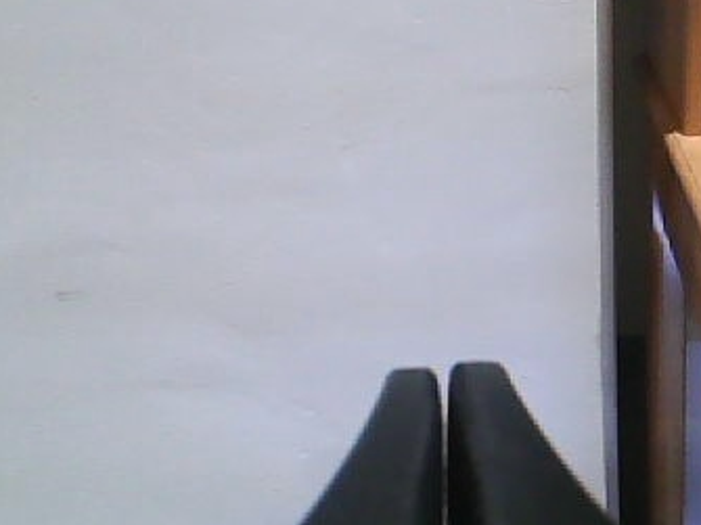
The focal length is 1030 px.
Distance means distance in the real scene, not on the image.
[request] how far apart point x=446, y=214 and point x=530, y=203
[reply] 6.7 cm.
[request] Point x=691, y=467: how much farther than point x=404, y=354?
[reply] 27.5 cm.
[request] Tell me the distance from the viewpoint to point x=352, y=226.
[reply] 84.3 cm.
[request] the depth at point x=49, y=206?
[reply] 87.1 cm.
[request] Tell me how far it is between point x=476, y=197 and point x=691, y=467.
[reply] 53.1 cm.
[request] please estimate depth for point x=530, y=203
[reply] 81.3 cm.
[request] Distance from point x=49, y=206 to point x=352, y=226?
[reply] 24.7 cm.
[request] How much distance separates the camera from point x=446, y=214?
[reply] 82.7 cm.
